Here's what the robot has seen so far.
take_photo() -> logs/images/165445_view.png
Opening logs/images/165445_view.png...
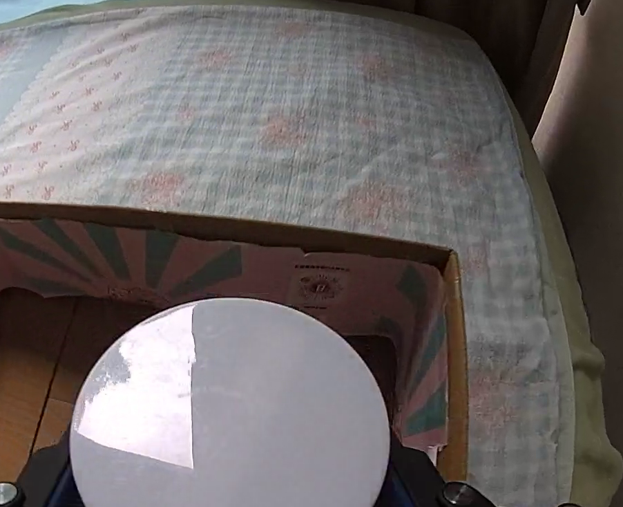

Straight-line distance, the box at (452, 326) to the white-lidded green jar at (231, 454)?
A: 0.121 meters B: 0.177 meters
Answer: A
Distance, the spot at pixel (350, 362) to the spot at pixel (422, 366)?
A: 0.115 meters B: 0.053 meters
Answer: A
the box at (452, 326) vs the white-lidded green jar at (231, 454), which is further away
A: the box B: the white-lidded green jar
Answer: A
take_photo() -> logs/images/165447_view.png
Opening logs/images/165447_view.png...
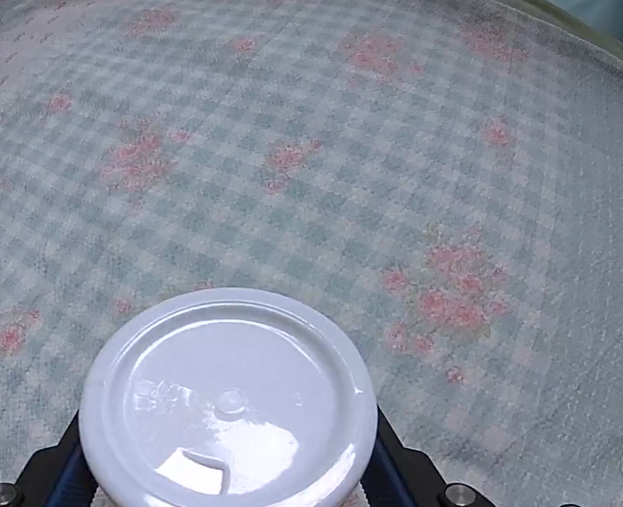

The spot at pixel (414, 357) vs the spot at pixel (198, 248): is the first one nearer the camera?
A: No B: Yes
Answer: B
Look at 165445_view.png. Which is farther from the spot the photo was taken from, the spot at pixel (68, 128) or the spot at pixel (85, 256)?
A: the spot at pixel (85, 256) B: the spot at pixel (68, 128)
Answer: B
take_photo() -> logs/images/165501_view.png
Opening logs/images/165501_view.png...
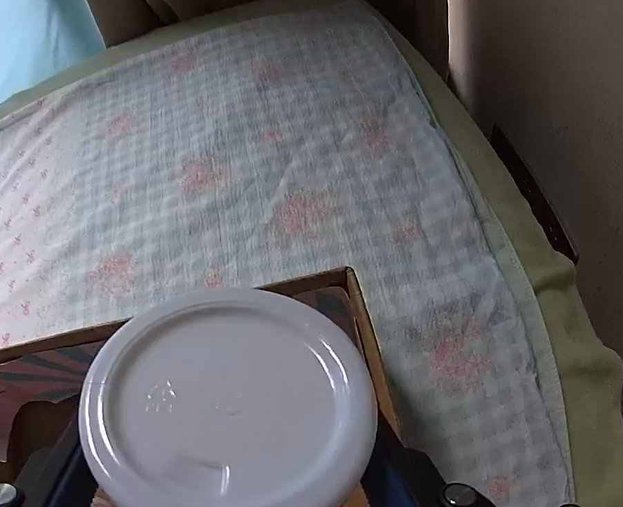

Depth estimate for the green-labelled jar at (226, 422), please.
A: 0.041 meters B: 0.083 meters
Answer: B
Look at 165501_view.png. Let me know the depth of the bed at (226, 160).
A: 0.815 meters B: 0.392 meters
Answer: B
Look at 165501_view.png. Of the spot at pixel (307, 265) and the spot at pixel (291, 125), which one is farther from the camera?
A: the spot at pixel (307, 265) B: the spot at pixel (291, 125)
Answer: B
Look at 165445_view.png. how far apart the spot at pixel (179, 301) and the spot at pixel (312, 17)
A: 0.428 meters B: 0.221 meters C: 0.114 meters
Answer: A
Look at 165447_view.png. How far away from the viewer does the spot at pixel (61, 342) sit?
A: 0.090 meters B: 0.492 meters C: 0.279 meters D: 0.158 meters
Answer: D
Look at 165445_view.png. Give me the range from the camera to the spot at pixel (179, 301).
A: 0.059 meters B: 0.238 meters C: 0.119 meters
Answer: B
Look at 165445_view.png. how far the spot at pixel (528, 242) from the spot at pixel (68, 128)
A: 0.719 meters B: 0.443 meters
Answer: B
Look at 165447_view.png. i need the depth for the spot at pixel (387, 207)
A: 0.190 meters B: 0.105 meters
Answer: A
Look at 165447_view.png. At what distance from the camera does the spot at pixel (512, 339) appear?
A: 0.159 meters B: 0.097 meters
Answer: A
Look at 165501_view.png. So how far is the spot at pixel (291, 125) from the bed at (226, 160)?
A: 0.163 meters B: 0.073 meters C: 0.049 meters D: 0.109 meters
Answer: B
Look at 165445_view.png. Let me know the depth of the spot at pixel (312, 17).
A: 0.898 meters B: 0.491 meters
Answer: B
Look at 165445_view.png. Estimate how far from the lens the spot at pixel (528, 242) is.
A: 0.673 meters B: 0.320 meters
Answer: B
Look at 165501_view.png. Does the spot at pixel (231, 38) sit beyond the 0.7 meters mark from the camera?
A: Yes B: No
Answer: B
